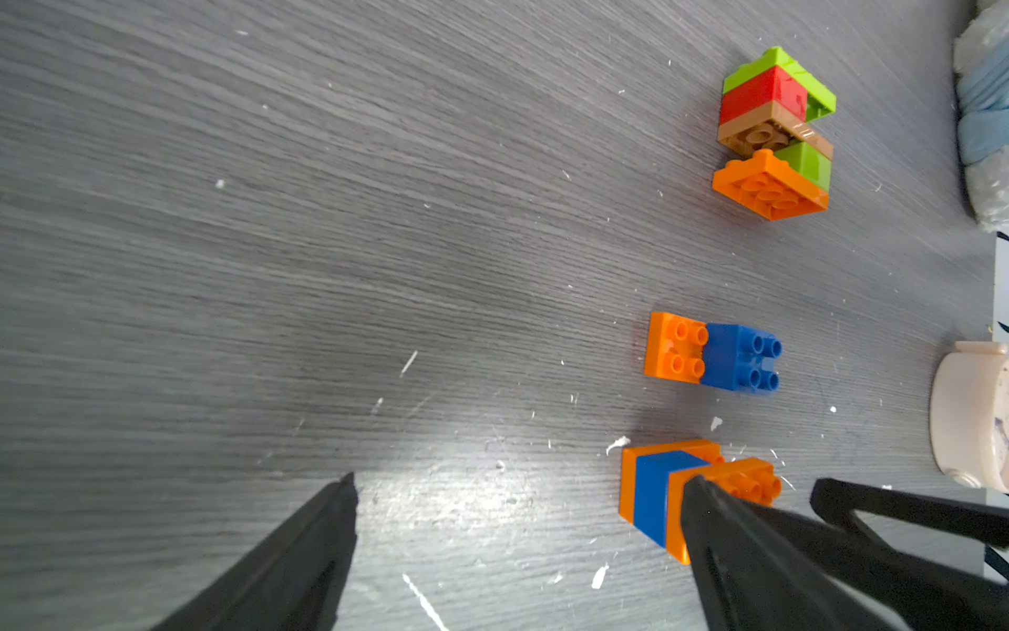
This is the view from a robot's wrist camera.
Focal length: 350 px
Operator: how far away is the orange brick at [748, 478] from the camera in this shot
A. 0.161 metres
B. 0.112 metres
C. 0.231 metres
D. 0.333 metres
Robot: A
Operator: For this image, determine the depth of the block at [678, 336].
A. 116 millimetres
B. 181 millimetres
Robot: B
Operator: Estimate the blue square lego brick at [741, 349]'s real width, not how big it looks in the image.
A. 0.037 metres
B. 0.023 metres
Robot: A
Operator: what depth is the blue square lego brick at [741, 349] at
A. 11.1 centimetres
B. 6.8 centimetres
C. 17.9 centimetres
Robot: C
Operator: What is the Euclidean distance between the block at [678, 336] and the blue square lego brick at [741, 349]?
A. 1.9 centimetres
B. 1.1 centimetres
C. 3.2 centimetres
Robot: C
